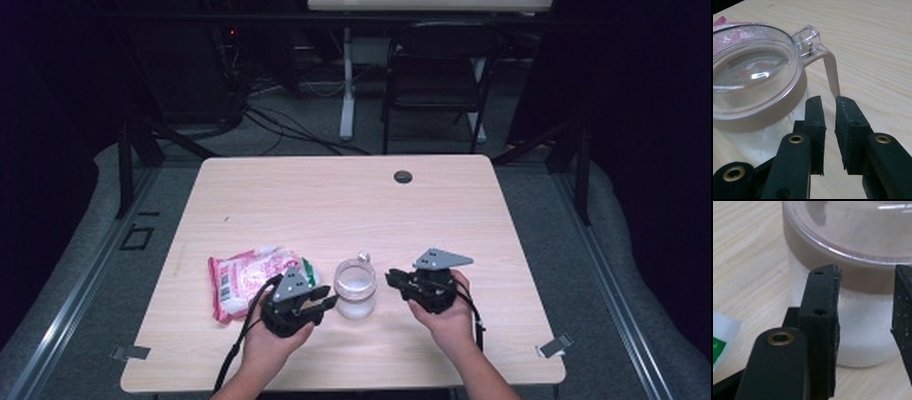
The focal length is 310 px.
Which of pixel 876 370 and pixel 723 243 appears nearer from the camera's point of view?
pixel 876 370

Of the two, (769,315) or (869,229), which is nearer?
(869,229)

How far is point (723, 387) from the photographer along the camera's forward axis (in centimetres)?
7.3

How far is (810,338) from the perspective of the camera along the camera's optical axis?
82mm

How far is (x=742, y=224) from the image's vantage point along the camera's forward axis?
25.1 centimetres

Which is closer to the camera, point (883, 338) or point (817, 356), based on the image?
point (817, 356)

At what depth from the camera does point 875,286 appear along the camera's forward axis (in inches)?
5.23

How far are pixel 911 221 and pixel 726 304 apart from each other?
0.132 meters

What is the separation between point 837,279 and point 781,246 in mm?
143

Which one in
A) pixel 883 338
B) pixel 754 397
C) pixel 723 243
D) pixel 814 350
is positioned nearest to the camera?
pixel 754 397

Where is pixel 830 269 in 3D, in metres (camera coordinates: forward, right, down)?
(0.109, 0.007, -0.011)

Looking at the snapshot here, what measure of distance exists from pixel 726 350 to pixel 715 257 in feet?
0.361

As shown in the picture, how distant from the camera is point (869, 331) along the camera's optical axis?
0.159 meters

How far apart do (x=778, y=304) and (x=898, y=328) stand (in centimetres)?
11.9

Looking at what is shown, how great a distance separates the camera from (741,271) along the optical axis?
8.81 inches

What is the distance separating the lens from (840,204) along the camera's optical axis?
4.93 inches

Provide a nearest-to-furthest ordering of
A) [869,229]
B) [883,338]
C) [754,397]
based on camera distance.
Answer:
[754,397] < [869,229] < [883,338]

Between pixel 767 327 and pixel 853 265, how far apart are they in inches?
3.46

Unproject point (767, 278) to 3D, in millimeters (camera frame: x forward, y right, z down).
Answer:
(220, -31, -16)

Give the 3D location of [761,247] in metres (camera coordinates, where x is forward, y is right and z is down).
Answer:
(0.237, -0.037, -0.039)

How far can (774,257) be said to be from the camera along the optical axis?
0.231 m

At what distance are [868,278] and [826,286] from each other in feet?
0.127

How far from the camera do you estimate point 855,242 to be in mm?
131
